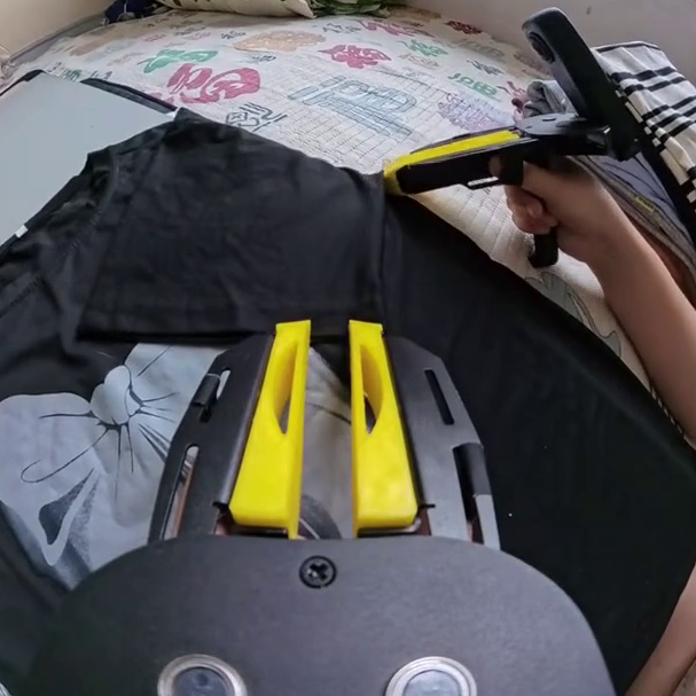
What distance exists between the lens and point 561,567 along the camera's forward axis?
0.651 ft

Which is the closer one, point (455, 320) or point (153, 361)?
point (153, 361)

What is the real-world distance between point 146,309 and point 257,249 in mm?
112

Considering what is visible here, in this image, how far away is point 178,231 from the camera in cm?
27.1

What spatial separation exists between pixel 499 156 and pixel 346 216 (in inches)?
5.94

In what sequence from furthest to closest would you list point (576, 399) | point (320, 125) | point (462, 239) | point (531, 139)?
point (320, 125)
point (462, 239)
point (576, 399)
point (531, 139)

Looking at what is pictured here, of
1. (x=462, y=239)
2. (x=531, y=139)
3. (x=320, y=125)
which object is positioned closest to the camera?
(x=531, y=139)

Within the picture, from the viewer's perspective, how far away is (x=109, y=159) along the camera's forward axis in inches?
11.80

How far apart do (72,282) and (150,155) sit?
19.7 centimetres

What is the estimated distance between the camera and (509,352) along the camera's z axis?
0.888 ft

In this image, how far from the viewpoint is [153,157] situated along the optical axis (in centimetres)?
31.0

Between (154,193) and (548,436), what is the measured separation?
459 millimetres

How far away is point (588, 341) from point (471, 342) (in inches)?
6.14

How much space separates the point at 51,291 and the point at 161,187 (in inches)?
6.50

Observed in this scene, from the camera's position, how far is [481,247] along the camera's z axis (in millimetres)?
330

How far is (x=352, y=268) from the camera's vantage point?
273mm

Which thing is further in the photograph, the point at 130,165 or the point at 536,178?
the point at 130,165

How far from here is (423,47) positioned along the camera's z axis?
0.692 m

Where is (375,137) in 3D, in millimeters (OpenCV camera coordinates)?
(44, -303, 404)

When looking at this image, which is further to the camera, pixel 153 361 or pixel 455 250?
pixel 455 250

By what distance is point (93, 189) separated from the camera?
11.39 inches

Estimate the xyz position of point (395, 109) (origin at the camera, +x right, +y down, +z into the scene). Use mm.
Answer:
(87, -403, 455)

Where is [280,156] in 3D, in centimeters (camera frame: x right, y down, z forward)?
(-7.5, -21.7, 32.0)
